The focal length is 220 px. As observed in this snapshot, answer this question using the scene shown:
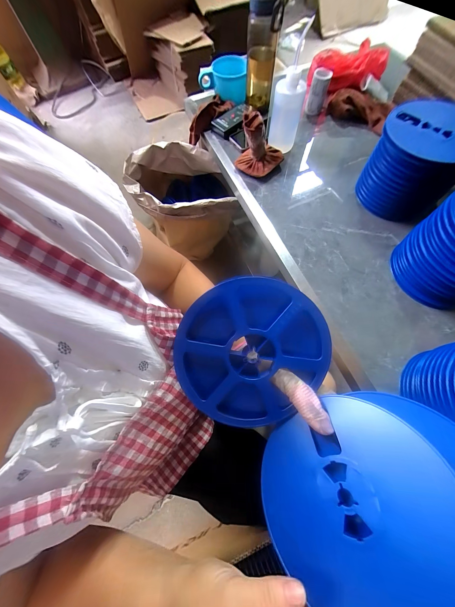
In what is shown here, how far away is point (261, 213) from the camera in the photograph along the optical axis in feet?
2.29

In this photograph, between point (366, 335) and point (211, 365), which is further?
point (366, 335)

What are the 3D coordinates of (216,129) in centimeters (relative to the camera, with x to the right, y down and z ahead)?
(-3.2, -52.6, 66.1)

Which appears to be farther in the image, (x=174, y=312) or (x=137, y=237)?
(x=174, y=312)

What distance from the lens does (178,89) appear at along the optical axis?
1.57m

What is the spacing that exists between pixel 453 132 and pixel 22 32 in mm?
2574

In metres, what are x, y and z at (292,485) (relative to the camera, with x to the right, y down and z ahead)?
(0.072, 0.201, 0.241)

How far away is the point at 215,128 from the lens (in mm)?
658

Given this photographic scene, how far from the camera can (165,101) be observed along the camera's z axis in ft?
4.89

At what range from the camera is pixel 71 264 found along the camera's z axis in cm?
17.0

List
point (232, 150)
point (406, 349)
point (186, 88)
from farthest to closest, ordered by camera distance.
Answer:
point (186, 88)
point (232, 150)
point (406, 349)

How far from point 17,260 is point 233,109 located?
75.6 centimetres

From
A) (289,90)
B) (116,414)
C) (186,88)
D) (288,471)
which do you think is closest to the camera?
(116,414)

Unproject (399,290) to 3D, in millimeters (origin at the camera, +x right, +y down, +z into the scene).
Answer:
(359, -28, 456)

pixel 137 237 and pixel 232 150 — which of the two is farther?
pixel 232 150

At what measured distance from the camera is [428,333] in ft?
1.38

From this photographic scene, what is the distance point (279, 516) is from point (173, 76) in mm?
2275

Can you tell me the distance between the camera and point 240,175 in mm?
594

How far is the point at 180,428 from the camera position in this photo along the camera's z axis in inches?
11.17

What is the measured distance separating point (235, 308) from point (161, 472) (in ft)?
1.14

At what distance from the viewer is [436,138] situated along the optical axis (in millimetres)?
398

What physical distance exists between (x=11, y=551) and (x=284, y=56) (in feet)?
9.24

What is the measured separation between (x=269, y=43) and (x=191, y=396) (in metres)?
0.94
